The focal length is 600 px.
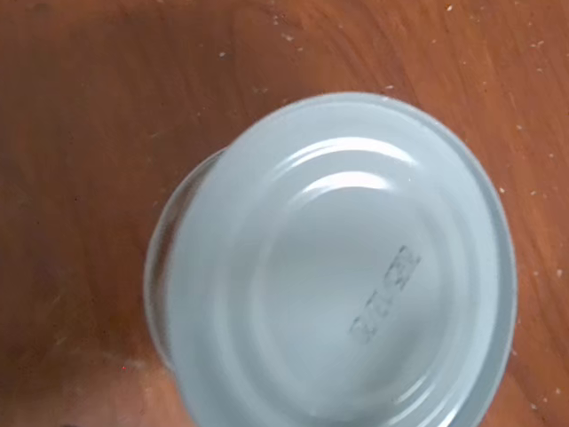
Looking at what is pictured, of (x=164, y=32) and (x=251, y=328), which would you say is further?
(x=164, y=32)

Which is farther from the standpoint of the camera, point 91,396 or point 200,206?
point 91,396

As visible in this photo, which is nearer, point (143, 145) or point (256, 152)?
point (256, 152)

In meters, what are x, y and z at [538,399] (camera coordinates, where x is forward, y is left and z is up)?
(0.206, -0.088, -0.059)

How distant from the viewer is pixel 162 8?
0.578ft

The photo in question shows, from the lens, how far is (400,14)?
0.20m

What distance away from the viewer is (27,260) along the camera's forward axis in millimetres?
167

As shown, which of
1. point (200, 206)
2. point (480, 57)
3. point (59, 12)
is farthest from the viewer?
point (480, 57)

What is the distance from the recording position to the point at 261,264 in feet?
0.39

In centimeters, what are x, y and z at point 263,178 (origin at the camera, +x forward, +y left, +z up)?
(11.8, 0.3, 0.7)

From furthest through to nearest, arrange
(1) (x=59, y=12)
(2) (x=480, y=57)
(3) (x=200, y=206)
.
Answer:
(2) (x=480, y=57)
(1) (x=59, y=12)
(3) (x=200, y=206)

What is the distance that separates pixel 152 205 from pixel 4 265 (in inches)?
1.42

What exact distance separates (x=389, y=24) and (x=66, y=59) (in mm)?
99

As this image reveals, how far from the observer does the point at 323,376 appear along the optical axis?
0.12m

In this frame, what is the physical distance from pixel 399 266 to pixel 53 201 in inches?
3.68

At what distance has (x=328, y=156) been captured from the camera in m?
0.12

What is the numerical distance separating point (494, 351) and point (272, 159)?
0.06 metres

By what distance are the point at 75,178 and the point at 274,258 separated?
75mm

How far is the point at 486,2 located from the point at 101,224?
14.6 centimetres

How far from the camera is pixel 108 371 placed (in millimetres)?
172

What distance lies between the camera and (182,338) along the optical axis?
4.51 inches

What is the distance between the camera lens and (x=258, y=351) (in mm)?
119

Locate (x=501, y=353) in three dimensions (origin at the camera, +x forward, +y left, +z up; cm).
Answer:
(13.3, -4.8, -2.9)
